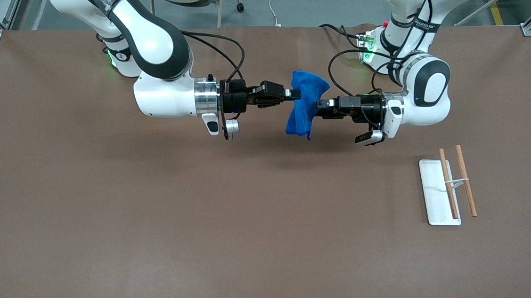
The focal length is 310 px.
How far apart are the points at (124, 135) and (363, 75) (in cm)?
100.7
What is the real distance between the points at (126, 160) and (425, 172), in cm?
112.1
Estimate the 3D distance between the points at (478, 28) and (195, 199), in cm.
144.4
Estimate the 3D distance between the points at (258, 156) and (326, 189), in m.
0.281
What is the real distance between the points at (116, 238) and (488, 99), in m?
1.525
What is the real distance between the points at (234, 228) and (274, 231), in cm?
14.0
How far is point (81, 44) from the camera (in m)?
1.368
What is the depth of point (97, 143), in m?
1.203
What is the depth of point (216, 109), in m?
0.670
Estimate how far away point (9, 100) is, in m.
1.272
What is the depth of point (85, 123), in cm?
123.5
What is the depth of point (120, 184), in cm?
114.6
